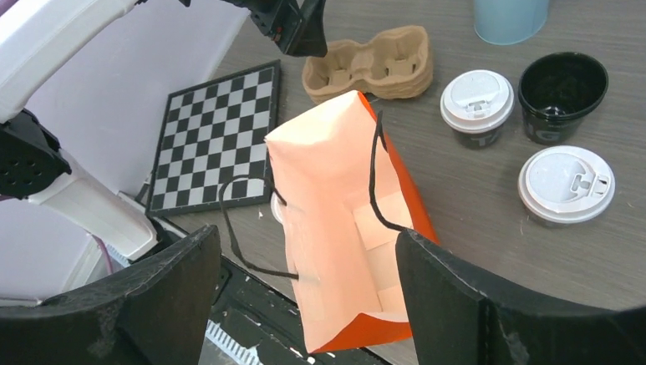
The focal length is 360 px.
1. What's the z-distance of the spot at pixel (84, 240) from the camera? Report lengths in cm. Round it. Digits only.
81
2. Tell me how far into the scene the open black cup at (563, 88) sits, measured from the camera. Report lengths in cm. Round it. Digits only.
49
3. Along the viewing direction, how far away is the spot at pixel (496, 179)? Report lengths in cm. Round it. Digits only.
53
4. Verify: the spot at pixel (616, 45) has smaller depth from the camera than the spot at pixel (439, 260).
Nope
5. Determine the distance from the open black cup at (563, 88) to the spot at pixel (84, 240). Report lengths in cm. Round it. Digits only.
96
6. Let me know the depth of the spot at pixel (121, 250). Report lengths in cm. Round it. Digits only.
52
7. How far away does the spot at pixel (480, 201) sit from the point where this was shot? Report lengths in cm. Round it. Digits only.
52
